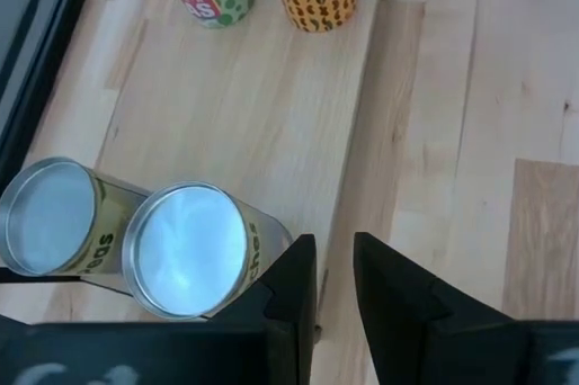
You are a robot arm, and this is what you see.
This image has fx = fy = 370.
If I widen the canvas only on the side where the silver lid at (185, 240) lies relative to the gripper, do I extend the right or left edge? left
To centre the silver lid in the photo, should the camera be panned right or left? left
